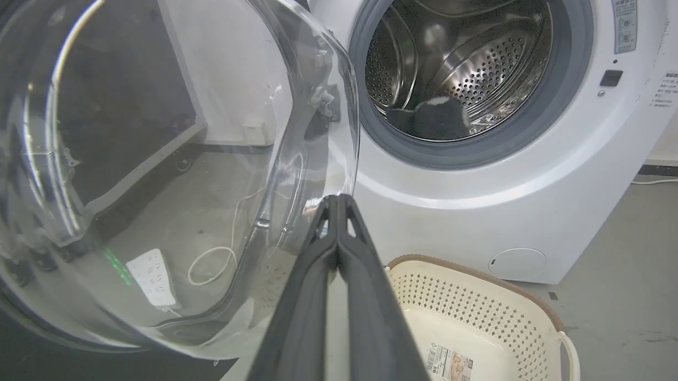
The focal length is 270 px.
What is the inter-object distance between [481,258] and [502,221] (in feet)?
0.385

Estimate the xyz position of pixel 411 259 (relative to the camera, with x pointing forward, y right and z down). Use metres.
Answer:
(0.538, 0.145, 0.140)

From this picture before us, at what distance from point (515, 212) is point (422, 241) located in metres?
0.191

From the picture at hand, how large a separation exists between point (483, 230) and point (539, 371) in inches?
9.67

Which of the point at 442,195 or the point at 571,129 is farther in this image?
the point at 442,195

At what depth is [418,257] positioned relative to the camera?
1.764ft

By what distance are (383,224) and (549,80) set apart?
0.382 meters

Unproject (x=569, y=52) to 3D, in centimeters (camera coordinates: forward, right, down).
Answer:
(34.5, 31.4, -18.8)

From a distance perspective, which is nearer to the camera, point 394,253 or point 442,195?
point 442,195

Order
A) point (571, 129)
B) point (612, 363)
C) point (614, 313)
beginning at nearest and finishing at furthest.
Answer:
point (571, 129), point (612, 363), point (614, 313)

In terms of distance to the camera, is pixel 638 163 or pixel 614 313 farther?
pixel 614 313

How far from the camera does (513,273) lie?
599mm

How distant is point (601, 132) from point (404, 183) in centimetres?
31.6

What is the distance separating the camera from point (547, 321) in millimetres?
427

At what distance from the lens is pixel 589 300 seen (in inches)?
23.30

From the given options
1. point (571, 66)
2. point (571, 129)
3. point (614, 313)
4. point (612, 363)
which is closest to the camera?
point (571, 66)

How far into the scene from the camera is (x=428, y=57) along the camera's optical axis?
26.37 inches

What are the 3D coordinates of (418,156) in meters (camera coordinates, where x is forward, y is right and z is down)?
(0.490, 0.146, -0.062)

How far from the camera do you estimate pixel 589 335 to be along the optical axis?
53.3 centimetres

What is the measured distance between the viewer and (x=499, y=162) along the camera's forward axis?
462mm

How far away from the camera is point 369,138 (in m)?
0.486

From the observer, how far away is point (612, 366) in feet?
1.586

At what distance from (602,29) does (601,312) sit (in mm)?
592
